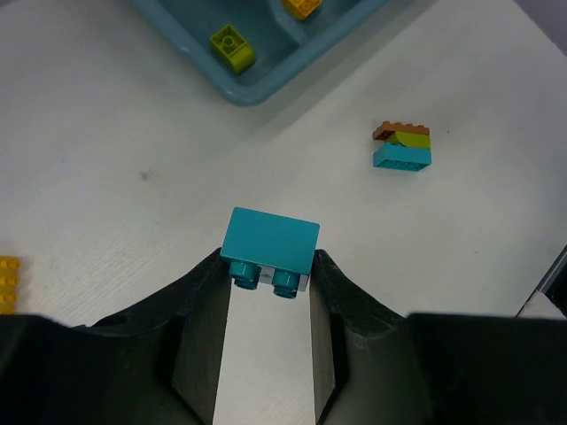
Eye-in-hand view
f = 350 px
The separation between the fingertips and the small cyan-blue plastic toy brick @ [268, 248] measures 0.033 m.
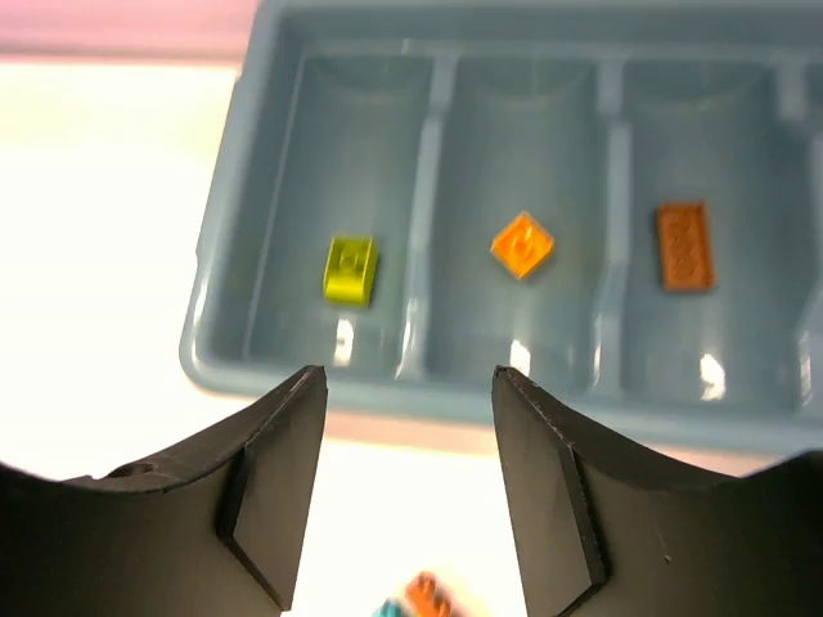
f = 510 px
The separation between the fingertips and the tray @ [401, 125] measures 0.318 m.
